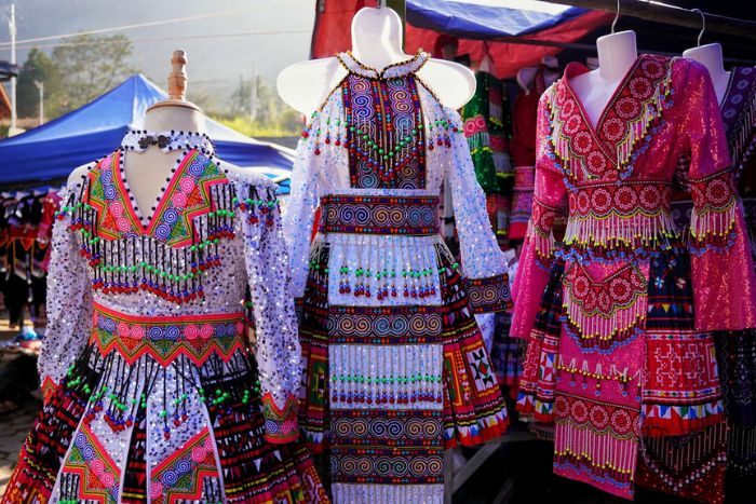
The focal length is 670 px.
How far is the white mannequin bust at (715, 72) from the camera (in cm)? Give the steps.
Opposite edges: (684, 51), (722, 101)
Actual span: about 26.2 cm
Span in pixels = sqrt((722 - 684)^2 + (101 - 51)^2) = 63 px
Depth = focal length * actual span / span in pixels = 670 * 26.2 / 63 = 278.6 cm
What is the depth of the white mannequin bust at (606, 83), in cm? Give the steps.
Opposite edges: (634, 31), (585, 112)
Actual span: about 35.4 cm
Span in pixels = sqrt((634 - 585)^2 + (112 - 31)^2) = 95 px
Depth = focal length * actual span / span in pixels = 670 * 35.4 / 95 = 249.7 cm
